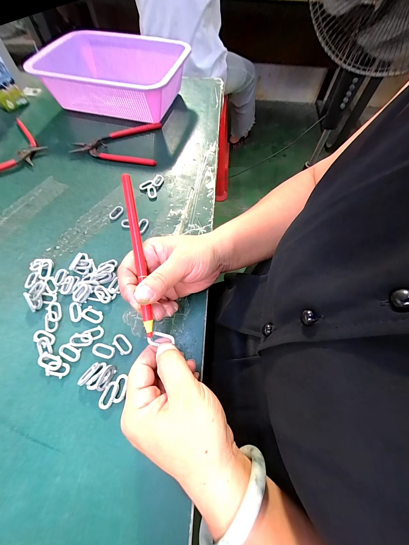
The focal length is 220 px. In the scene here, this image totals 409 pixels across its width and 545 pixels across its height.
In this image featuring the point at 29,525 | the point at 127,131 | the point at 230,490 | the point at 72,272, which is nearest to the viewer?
the point at 230,490

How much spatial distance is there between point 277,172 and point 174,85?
48.65 inches

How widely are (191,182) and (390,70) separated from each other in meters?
0.60

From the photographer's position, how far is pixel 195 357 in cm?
23.5

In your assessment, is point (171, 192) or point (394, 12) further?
point (394, 12)

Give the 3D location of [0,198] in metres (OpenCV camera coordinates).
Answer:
(-0.314, -0.114, 0.338)

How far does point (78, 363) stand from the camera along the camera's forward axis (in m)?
0.23

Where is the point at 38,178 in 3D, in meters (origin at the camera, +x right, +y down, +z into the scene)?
(-0.271, -0.154, 0.359)

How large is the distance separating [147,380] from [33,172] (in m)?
0.40

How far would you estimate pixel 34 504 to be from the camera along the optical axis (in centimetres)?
18.4

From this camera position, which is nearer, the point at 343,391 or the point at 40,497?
the point at 343,391

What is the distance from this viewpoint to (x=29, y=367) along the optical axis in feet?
0.76

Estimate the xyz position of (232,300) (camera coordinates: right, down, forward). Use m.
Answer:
(0.038, 0.039, 0.305)

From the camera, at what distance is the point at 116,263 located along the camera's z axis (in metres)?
0.28

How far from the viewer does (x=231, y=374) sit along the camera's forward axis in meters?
0.25

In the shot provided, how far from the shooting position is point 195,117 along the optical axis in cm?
44.0

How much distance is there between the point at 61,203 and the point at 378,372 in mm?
408

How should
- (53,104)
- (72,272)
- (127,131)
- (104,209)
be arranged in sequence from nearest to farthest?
1. (72,272)
2. (104,209)
3. (127,131)
4. (53,104)

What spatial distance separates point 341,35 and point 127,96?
1.923 ft

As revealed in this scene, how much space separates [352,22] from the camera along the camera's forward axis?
535 millimetres

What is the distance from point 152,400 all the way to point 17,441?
15.3 centimetres

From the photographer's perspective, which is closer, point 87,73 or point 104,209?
point 104,209

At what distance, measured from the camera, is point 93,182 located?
35.5 cm
